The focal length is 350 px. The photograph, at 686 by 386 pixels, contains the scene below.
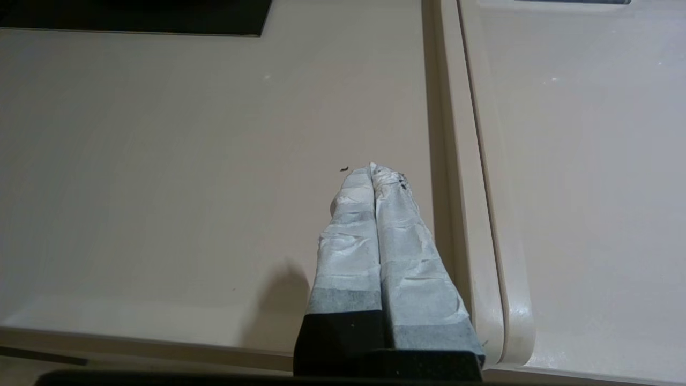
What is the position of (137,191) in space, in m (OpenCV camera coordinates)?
(-0.148, -0.002, 0.244)

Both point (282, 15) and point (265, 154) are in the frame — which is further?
point (282, 15)

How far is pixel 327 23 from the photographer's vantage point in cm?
33.3

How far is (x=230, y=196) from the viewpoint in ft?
0.791

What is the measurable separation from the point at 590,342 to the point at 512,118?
0.164 m

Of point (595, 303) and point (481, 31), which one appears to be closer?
point (595, 303)

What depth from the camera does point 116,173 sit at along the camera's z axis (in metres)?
0.252

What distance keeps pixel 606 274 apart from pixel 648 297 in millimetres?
23

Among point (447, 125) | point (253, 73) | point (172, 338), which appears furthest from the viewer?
point (253, 73)

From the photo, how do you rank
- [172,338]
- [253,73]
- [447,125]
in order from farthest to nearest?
1. [253,73]
2. [447,125]
3. [172,338]

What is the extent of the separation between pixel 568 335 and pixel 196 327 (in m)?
0.212

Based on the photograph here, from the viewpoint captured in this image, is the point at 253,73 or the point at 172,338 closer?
the point at 172,338

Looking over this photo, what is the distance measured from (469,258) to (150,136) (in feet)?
0.813

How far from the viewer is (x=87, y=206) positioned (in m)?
0.239

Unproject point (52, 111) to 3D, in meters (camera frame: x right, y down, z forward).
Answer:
(-0.242, -0.068, 0.282)

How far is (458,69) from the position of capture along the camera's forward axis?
0.871 feet

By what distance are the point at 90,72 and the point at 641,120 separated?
46.5 cm

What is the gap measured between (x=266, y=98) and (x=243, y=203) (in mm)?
99

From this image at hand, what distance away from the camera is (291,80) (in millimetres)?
297

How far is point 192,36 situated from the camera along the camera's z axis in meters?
0.327

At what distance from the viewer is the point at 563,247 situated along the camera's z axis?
8.61 inches

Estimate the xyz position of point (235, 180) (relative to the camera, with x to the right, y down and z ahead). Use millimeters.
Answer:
(-78, -10, 248)

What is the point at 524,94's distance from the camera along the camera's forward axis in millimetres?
285
